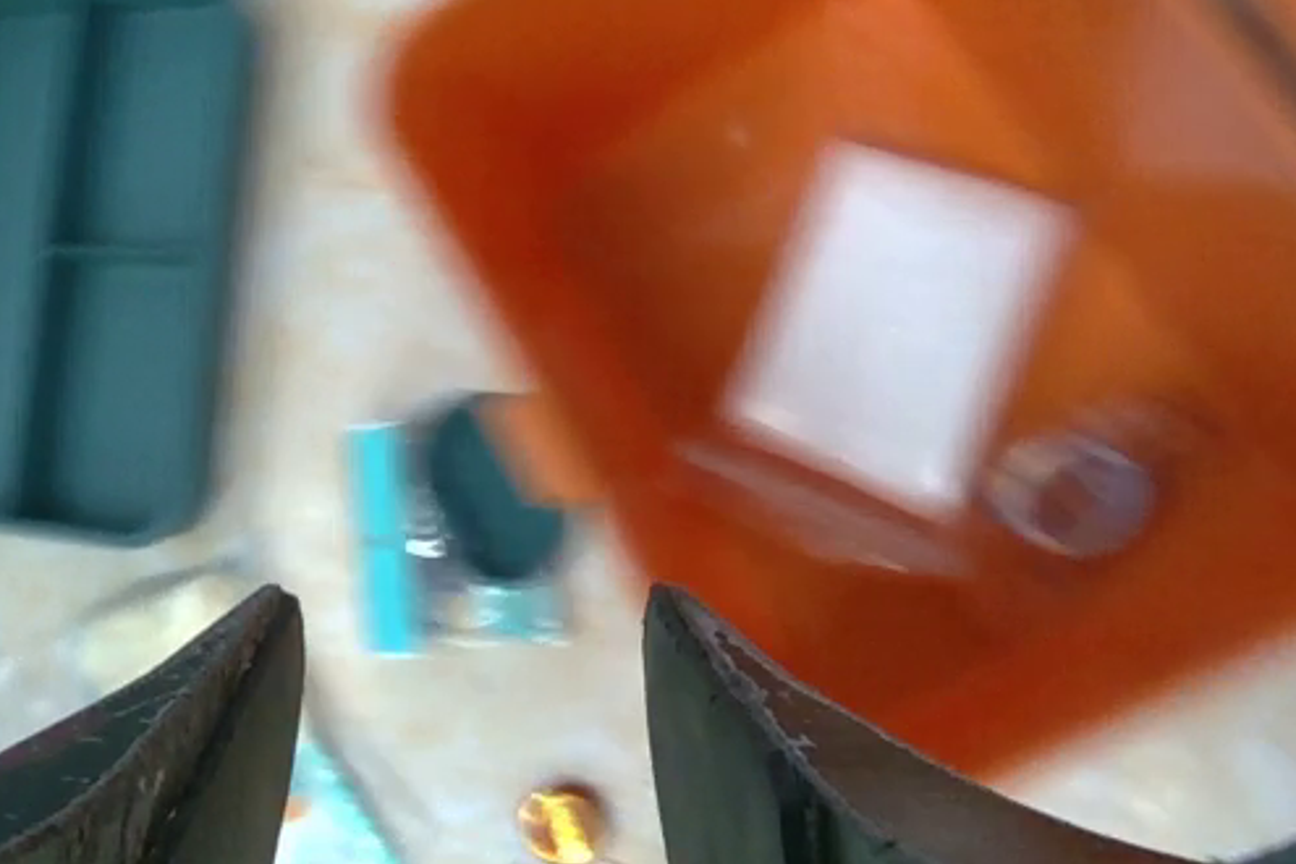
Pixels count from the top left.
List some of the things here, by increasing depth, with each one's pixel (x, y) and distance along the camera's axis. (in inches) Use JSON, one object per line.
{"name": "black round object", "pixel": [493, 530], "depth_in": 10.6}
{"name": "white paper", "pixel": [899, 312], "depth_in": 12.8}

